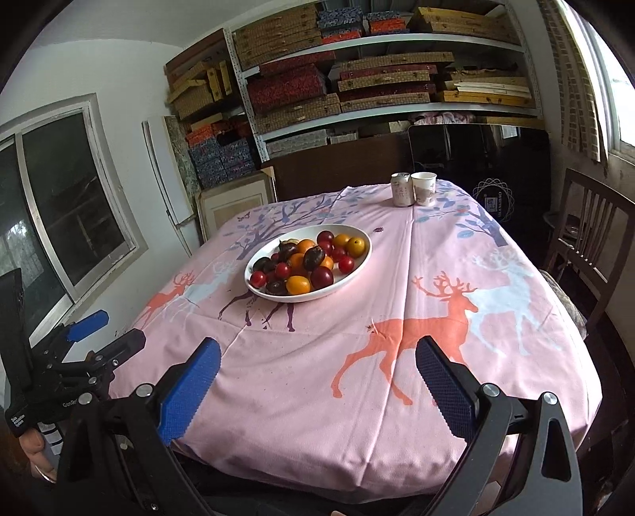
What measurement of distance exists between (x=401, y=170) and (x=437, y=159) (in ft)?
0.759

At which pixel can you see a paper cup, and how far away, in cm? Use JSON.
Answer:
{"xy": [424, 188], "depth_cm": 60.3}

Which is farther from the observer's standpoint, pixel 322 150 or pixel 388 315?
pixel 322 150

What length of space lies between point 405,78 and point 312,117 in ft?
1.994

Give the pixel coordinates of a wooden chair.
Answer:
(595,238)

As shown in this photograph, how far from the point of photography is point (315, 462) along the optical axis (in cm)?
18.2

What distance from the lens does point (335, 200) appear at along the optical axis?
0.809 metres

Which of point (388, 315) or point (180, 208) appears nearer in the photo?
point (388, 315)

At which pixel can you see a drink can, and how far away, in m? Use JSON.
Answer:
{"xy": [402, 189], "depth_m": 0.636}

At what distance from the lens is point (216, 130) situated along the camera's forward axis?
1.521 meters

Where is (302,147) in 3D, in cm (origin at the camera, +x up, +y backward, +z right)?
(78.5, -141.8, -11.0)

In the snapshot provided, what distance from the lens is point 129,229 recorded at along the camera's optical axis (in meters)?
1.224

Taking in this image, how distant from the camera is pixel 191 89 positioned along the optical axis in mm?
1238

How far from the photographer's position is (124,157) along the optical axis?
3.453 ft

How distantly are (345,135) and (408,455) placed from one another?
1.551 m

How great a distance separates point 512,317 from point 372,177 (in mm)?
1267

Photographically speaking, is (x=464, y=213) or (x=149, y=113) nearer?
(x=464, y=213)

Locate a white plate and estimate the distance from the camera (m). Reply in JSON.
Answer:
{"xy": [357, 270], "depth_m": 0.400}

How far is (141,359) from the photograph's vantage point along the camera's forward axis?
360 mm

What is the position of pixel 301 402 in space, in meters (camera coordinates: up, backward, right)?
(-0.150, -0.251, -0.020)

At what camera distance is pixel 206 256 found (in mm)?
686
